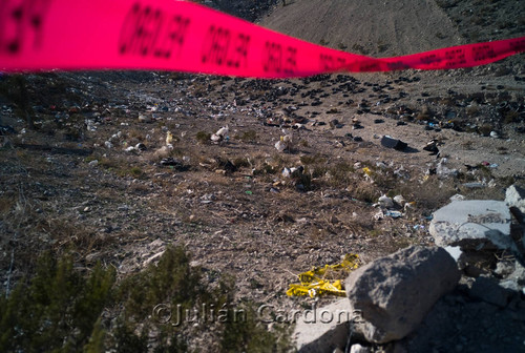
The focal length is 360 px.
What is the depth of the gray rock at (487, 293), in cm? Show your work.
Endpoints: (471, 283), (509, 297)
Physical size ≈ 24.6 cm
Size in the image = √((509 − 471)² + (297 − 283)²) = 40 px
Distance from the camera = focal length × physical size / size in the image = 360 × 24.6 / 40 = 221.4 cm
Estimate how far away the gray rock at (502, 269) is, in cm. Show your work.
Endpoints: (494, 269), (514, 269)
Physical size ≈ 15.4 cm
Size in the image = 514 − 494 = 20 px
Distance from the camera = focal length × physical size / size in the image = 360 × 15.4 / 20 = 277.2 cm
